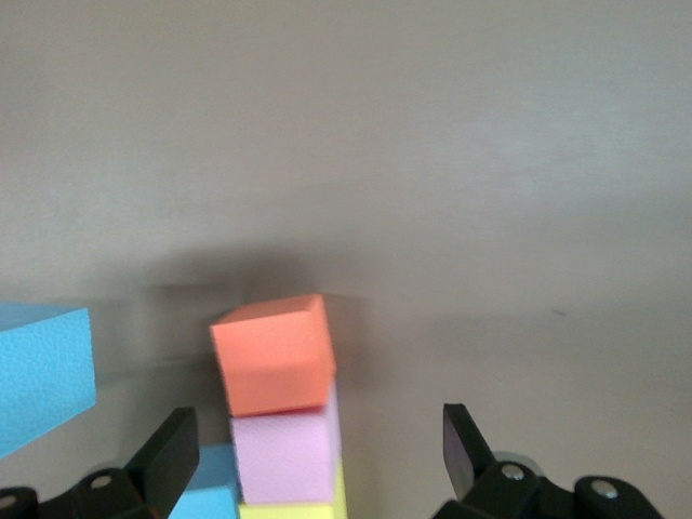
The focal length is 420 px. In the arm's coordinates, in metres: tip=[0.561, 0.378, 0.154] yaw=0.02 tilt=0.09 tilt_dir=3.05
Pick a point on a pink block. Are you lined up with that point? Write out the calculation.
Pink block: at (287, 451)
Where the gripper would land: (349, 319)
Error right in the image ≈ -0.035 m
Error up in the image ≈ -0.068 m
Image right, in the arm's axes = (cos(yaw), sin(yaw)) = (cos(0.02), sin(0.02)) = (1.000, 0.020)
Image up, in the arm's axes = (-sin(yaw), cos(yaw)) = (-0.020, 1.000)
Move = error right * image right + error up * image up = -0.035 * (1.000, 0.020) + (-0.068) * (-0.020, 1.000) = (-0.034, -0.069) m
Goal = tip + move = (0.561, 0.378) + (-0.034, -0.069) = (0.527, 0.309) m
Length of the move = sqrt((-0.034)^2 + (-0.069)^2) = 0.077 m
Lined up (within 0.02 m)? 0.077 >= 0.02, so no
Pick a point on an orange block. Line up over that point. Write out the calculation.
Orange block: at (273, 345)
Where the gripper would land: (349, 319)
Error right in the image ≈ -0.042 m
Error up in the image ≈ 0.000 m
Image right, in the arm's axes = (cos(yaw), sin(yaw)) = (cos(0.02), sin(0.02)) = (1.000, 0.020)
Image up, in the arm's axes = (-sin(yaw), cos(yaw)) = (-0.020, 1.000)
Move = error right * image right + error up * image up = -0.042 * (1.000, 0.020) + 0.000 * (-0.020, 1.000) = (-0.042, -0.001) m
Goal = tip + move = (0.561, 0.378) + (-0.042, -0.001) = (0.519, 0.377) m
Length of the move = sqrt((-0.042)^2 + (-0.001)^2) = 0.042 m
Lined up to begin with (within 0.02 m)? 0.042 >= 0.02, so no
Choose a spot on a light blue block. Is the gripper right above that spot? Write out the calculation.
Light blue block: at (47, 361)
Where the gripper would land: (349, 319)
Error right in the image ≈ -0.169 m
Error up in the image ≈ -0.004 m
Image right, in the arm's axes = (cos(yaw), sin(yaw)) = (cos(0.02), sin(0.02)) = (1.000, 0.020)
Image up, in the arm's axes = (-sin(yaw), cos(yaw)) = (-0.020, 1.000)
Move = error right * image right + error up * image up = -0.169 * (1.000, 0.020) + (-0.004) * (-0.020, 1.000) = (-0.169, -0.007) m
Goal = tip + move = (0.561, 0.378) + (-0.169, -0.007) = (0.392, 0.371) m
Length of the move = sqrt((-0.169)^2 + (-0.007)^2) = 0.169 m
Lined up (within 0.02 m)? 0.169 >= 0.02, so no
